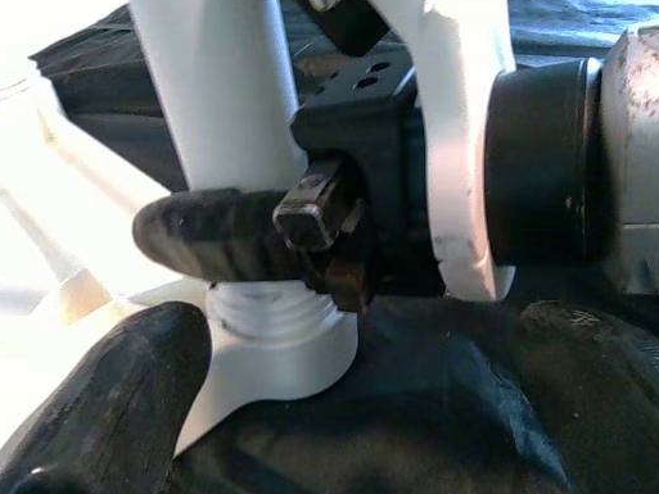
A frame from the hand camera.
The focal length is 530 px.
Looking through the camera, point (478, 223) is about 100 millimeters away.
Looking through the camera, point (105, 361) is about 71 millimeters away.
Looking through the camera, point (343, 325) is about 172 millimeters away.
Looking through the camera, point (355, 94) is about 113 millimeters away.
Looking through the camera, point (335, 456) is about 165 millimeters away.
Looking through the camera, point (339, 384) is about 183 millimeters away.
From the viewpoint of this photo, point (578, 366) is 80 millimeters away.
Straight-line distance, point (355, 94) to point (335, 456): 113 millimeters.
